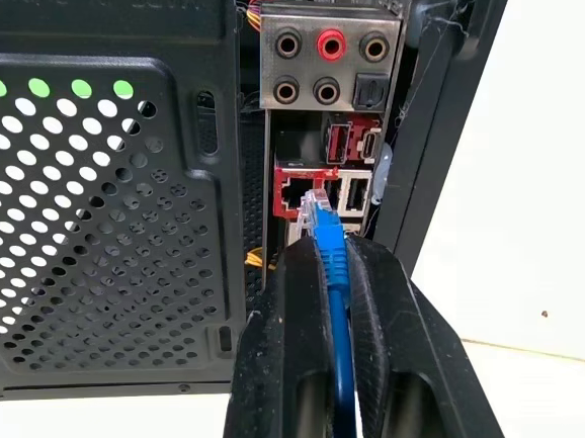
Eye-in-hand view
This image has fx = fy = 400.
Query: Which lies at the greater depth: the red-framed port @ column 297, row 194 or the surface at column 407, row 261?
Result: the surface at column 407, row 261
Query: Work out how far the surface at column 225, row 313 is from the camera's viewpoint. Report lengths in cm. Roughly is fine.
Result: about 17 cm
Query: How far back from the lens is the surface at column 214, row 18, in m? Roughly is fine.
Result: about 0.10 m
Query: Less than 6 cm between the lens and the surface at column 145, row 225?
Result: no
